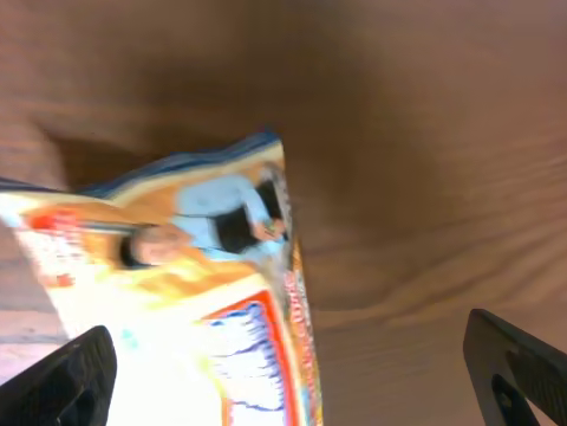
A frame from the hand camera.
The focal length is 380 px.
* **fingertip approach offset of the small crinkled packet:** 5.8 cm
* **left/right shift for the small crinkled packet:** 4.7 cm left
